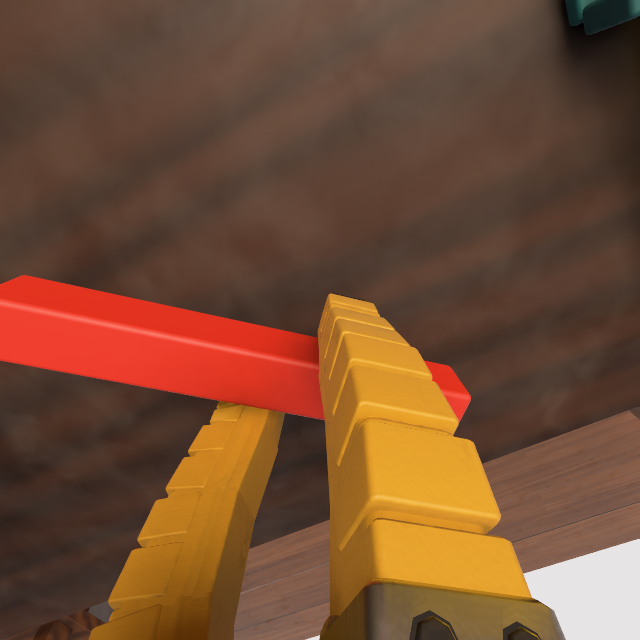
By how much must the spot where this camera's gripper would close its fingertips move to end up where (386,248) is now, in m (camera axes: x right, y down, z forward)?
(0.033, -0.062, 0.047)

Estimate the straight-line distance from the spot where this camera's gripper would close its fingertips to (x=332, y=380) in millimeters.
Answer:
61

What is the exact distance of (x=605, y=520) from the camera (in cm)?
146.6

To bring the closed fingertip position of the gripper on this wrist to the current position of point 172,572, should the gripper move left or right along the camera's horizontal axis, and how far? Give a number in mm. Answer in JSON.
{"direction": "left", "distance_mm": 34}

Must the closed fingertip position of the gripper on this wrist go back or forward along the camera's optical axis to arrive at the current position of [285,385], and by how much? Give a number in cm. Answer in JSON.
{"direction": "back", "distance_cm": 1.8}

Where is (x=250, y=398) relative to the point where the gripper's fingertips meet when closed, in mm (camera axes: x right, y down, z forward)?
(-25, 1, -16)

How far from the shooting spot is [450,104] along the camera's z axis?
15.8 centimetres

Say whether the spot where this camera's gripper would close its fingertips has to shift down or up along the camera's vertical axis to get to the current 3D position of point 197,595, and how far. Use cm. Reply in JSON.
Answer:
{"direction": "down", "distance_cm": 3.2}

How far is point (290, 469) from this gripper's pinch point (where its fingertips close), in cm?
14.1

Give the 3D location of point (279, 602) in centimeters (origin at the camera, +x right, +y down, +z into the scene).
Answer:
(-18.5, 129.2, 166.3)

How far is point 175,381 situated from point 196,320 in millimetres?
21

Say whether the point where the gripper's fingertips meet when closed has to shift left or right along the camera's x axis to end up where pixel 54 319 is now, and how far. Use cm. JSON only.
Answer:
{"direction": "left", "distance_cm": 8.1}

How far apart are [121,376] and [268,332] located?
0.162 ft

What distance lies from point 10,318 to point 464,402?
14.6 centimetres

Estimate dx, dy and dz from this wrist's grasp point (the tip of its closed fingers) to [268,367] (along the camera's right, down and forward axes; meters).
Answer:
(-0.018, -0.010, -0.021)

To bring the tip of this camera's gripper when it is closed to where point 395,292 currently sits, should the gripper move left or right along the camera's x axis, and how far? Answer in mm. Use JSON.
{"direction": "right", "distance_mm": 40}

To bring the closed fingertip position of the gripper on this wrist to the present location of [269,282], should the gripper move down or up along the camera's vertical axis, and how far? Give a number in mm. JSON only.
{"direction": "up", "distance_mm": 46}

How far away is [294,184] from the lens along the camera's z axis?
0.560ft

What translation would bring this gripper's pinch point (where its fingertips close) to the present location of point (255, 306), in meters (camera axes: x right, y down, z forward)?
(-0.036, -0.033, 0.059)

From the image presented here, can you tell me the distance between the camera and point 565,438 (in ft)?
4.131
